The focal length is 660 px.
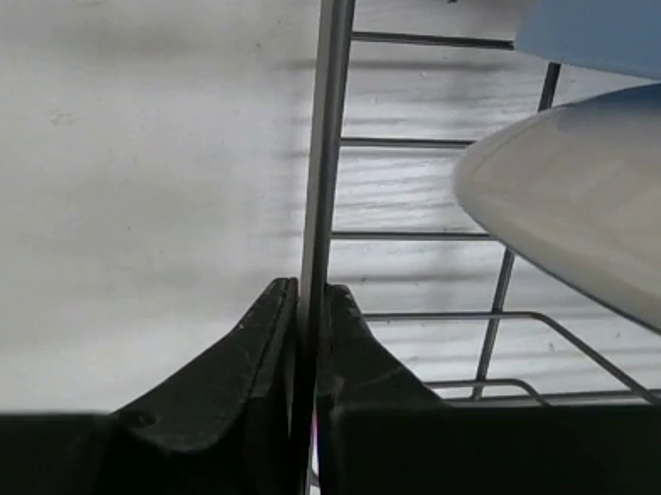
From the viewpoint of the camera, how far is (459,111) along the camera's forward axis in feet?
0.707

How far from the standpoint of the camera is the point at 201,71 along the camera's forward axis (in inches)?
7.64

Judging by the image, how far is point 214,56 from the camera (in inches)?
7.57

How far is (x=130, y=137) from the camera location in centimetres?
20.1

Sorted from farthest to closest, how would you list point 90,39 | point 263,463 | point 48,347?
point 48,347 > point 90,39 > point 263,463

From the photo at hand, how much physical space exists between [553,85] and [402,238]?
0.073m

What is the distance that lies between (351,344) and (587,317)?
20.3 centimetres

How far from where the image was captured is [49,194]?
0.678 feet

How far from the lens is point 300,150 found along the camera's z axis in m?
0.213

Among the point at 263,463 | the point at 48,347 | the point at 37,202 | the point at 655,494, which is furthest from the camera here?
the point at 48,347

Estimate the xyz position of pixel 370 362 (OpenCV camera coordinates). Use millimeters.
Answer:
(6, 16, 95)

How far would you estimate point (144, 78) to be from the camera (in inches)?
7.56

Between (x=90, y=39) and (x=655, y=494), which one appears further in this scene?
(x=90, y=39)

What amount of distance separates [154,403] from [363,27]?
0.476 feet

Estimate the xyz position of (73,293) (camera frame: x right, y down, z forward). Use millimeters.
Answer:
(-88, 16, 227)

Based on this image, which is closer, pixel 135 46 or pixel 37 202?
pixel 135 46

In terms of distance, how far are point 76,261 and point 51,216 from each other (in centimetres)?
1.8

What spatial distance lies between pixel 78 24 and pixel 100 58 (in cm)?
1.1

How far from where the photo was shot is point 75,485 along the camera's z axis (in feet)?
0.110

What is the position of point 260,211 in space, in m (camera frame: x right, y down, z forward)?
(-0.024, -0.012, 0.222)

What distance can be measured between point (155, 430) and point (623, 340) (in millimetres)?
263

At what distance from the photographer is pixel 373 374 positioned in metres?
0.091

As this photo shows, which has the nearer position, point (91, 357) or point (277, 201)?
point (277, 201)
